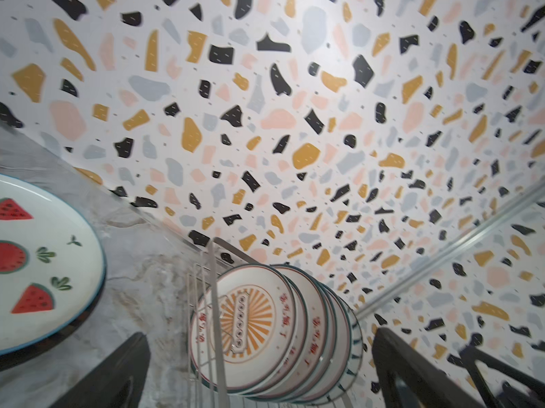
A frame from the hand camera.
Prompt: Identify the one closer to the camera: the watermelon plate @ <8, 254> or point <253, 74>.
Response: the watermelon plate @ <8, 254>

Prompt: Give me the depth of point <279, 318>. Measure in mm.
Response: 335 millimeters

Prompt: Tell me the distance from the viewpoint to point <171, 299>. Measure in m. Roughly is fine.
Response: 0.39 meters

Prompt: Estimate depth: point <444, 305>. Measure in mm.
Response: 766 millimeters

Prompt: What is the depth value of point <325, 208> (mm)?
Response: 632 millimeters

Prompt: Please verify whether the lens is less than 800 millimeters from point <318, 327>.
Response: yes

